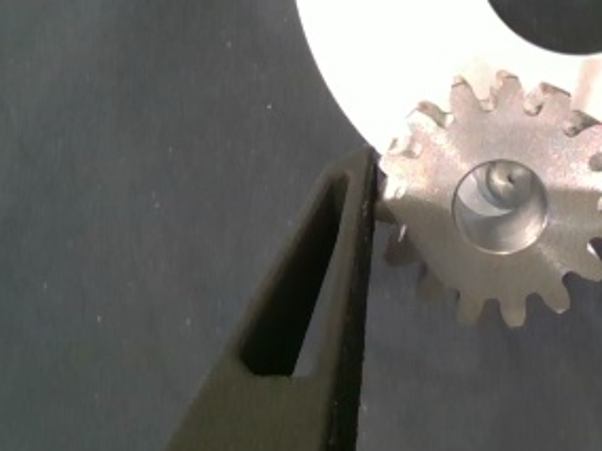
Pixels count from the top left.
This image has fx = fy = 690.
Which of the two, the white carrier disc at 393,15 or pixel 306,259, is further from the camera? the white carrier disc at 393,15
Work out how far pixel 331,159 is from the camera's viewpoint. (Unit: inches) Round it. 7 in
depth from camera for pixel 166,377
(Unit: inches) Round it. 8 in
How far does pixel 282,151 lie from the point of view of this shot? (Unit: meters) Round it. 0.18 m
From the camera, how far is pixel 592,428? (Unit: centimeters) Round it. 18 cm
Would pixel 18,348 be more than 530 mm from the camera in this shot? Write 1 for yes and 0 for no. 0
